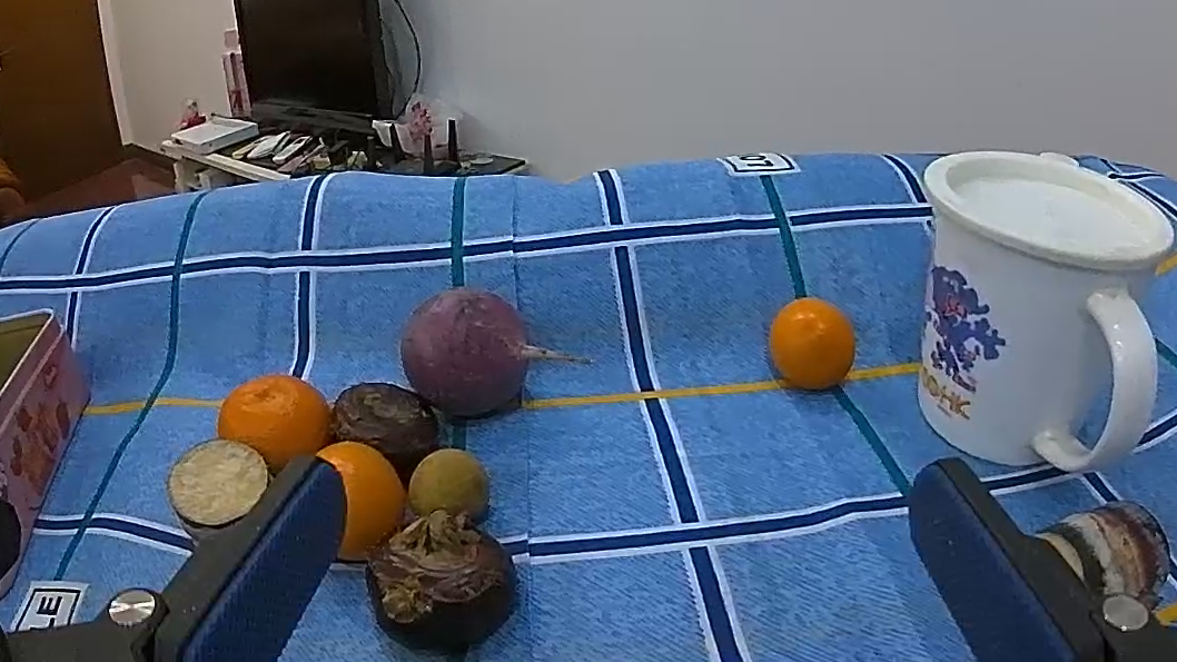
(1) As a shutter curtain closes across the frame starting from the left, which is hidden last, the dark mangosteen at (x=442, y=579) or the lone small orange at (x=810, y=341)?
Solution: The lone small orange
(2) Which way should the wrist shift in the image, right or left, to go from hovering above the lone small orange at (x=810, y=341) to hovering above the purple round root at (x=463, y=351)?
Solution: Left
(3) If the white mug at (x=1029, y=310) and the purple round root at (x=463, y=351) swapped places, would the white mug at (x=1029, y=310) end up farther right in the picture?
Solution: No
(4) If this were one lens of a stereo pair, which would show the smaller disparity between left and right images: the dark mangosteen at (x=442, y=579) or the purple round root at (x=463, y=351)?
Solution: The purple round root
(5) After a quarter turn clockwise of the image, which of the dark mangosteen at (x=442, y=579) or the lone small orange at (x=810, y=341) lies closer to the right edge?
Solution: The lone small orange
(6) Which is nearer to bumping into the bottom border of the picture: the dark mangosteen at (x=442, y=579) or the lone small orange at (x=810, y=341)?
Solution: The dark mangosteen
